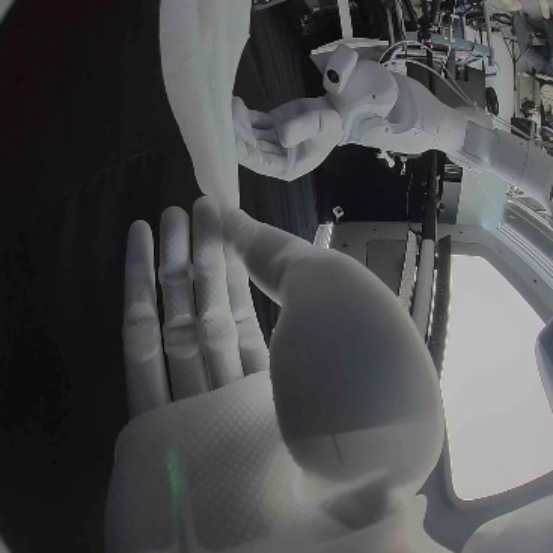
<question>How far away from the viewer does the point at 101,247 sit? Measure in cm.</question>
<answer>40.8 centimeters, roughly.</answer>
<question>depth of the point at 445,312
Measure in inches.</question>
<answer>The depth is 14.4 inches.</answer>
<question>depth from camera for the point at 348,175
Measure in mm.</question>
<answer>Depth: 2764 millimeters.</answer>
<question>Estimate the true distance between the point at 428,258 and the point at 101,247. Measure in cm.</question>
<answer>About 87.2 centimeters.</answer>
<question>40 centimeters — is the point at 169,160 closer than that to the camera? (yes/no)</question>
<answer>no</answer>
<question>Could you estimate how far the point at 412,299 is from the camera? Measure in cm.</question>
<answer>About 44.0 centimeters.</answer>
